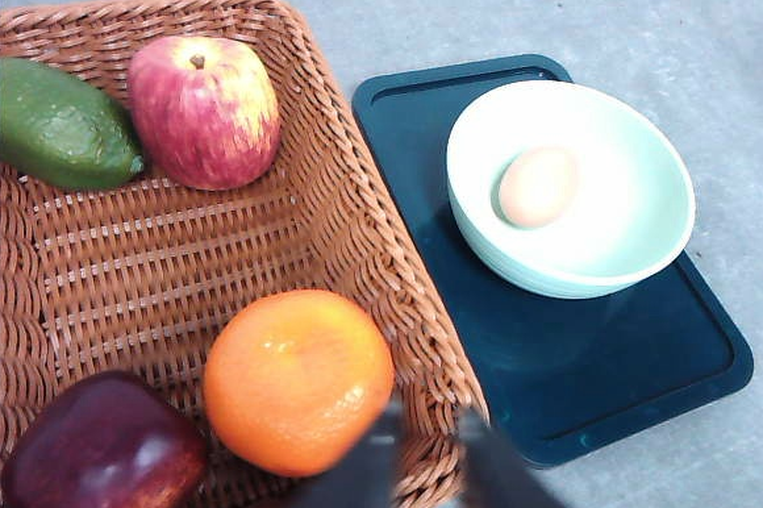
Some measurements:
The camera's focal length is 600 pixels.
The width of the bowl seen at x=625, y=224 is 0.137 meters.
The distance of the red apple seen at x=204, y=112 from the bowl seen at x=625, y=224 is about 0.238 meters.
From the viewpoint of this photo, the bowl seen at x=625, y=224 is 0.357 meters away.
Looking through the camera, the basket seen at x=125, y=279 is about 0.296 meters away.
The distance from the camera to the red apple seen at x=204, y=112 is 0.278 meters.
